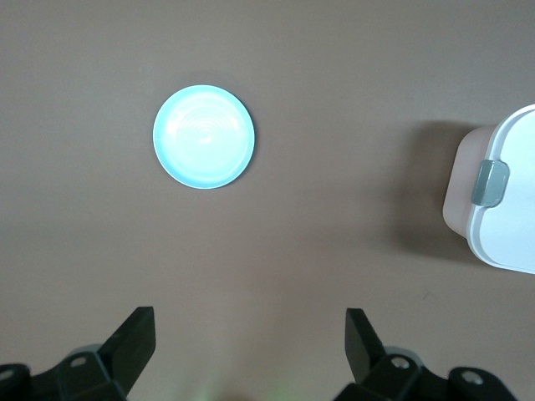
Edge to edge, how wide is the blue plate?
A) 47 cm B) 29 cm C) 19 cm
C
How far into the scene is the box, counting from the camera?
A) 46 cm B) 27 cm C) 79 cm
A
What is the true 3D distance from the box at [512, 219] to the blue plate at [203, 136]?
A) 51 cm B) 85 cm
A
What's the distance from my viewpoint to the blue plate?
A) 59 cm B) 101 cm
A
